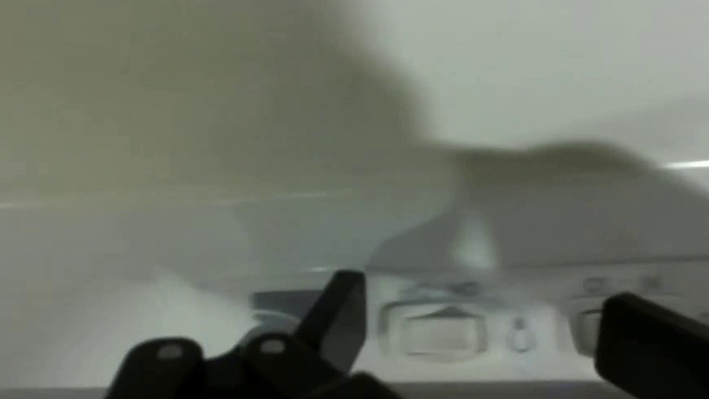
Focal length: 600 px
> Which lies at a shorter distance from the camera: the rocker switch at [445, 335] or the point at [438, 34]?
the point at [438, 34]
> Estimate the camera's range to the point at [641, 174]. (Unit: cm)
15 centimetres
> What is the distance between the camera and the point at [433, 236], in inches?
6 inches
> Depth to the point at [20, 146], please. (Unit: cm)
15 centimetres
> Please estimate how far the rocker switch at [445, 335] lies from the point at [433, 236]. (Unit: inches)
1 inch
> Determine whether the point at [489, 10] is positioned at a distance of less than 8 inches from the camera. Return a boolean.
true
